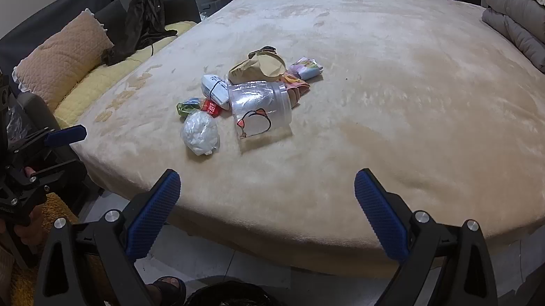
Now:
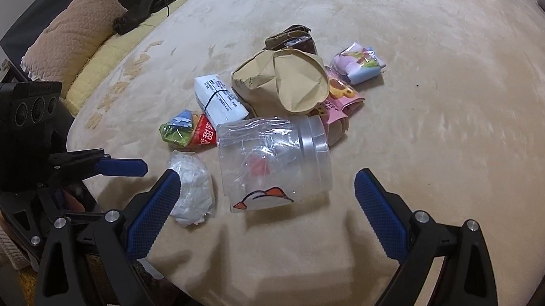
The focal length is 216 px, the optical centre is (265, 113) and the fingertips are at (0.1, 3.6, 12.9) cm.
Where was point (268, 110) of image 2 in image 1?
[254, 77]
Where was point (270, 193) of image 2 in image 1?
[258, 112]
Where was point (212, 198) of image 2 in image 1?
[217, 139]
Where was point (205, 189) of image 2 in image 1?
[213, 130]
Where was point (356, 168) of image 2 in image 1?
[307, 118]
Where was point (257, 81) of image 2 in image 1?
[248, 65]
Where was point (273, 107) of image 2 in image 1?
[257, 74]
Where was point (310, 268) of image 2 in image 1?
[286, 170]
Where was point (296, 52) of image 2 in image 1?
[268, 53]
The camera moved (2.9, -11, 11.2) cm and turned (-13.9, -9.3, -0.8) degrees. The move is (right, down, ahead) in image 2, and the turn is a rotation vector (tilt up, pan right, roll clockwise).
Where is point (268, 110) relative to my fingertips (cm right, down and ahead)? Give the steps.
Same point in image 1: (254, 77)
Lens distortion: small
Corrected for the turn = (254, 77) rotated by (13.9, 9.3, 0.8) degrees = (291, 19)
Shift in y = 19 − 110 = -91 px
Pixels from centre = 19 − 113 = -94 px
Depth = (focal length × move down − pixels from centre × move ahead) / shift = (216 × (-11) − (-94) × 11.2) / (-91) = (-2376 − (-1052.8)) / (-91) = -1323.2 / (-91) = 14.5 cm
Right of the camera = (x − centre x) × depth / focal length = (268 − 265) × 14.5 / 216 = 0.2 cm
Down from the camera = (y − centre y) × depth / focal length = (110 − 113) × 14.5 / 216 = -0.2 cm
Offset = (right, down, depth) − fingertips = (0.2, -0.2, 14.5) − (0.1, 3.6, 12.9) = (0.1, -3.8, 1.6) cm
If I closed now, would that point be between the fingertips? no
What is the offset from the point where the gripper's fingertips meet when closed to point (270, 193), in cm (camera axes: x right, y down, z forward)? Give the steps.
Same point in image 1: (258, 112)
Lens distortion: small
Corrected for the turn = (258, 112) rotated by (13.9, 9.3, 0.8) degrees = (294, 58)
Shift in y = 58 − 193 = -135 px
Pixels from centre = 58 − 113 = -55 px
Depth = (focal length × move down − pixels from centre × move ahead) / shift = (216 × (-11) − (-55) × 11.2) / (-135) = (-2376 − (-616)) / (-135) = -1760 / (-135) = 13.0 cm
Right of the camera ≈ 0.3 cm
Down from the camera ≈ 5.1 cm
Offset = (right, down, depth) − fingertips = (0.3, 5.1, 13.0) − (0.1, 3.6, 12.9) = (0.2, 1.5, 0.1) cm
If I closed now, would that point be between the fingertips? maybe
